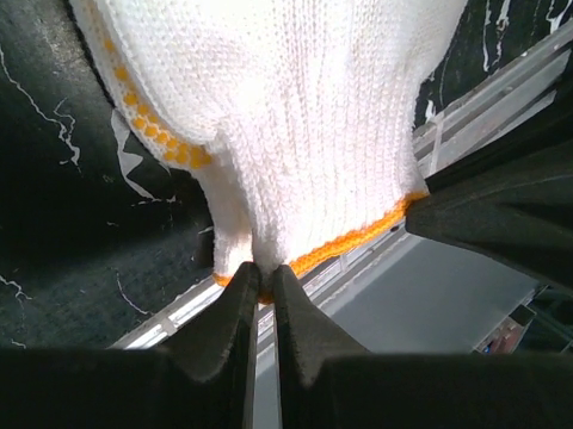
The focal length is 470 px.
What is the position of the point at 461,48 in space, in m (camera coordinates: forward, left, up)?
(0.211, -0.078, 0.074)

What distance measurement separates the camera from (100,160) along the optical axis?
0.400ft

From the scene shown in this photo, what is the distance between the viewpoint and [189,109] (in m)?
0.110

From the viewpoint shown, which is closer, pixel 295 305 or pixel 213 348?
pixel 213 348

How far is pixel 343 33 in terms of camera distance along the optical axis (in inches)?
5.03

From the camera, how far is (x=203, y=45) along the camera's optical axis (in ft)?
0.346

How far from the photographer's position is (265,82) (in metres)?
0.120

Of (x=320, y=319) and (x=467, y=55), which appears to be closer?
(x=320, y=319)

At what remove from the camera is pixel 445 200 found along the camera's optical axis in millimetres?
164

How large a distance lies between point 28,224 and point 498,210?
14.3 centimetres

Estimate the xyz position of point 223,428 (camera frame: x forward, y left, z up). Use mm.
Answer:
(55, 7, -25)

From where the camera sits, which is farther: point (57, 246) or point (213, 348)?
point (57, 246)

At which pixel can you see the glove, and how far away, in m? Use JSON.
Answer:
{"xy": [277, 79], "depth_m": 0.122}

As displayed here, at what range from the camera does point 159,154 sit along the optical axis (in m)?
0.125

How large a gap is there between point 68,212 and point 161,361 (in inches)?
4.06

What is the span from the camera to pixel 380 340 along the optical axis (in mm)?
361

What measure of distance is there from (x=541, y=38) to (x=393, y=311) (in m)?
0.198

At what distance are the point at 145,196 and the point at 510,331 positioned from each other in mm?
719
